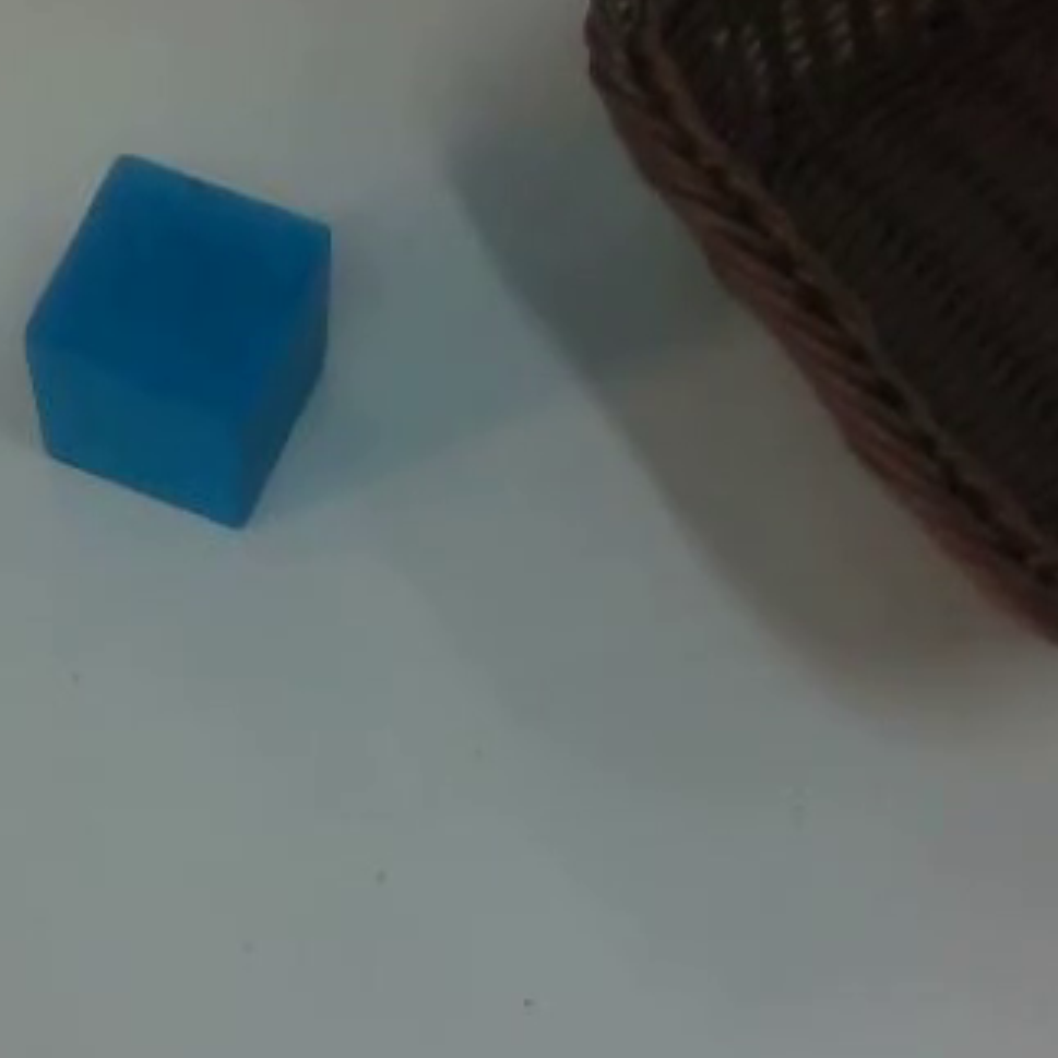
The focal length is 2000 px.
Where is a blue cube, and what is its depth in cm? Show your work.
Position in the image: (178, 339)
Edge pixels: (122, 482), (234, 192)
Size in the image = sqrt((234 - 122)**2 + (482 - 192)**2) = 311 px
Physical size ~ 6.6 cm
Depth = focal length * physical size / size in the image = 2000 * 6.6 / 311 = 42.4 cm
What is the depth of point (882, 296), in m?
0.453
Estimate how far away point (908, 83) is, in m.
0.475
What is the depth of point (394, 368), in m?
0.464
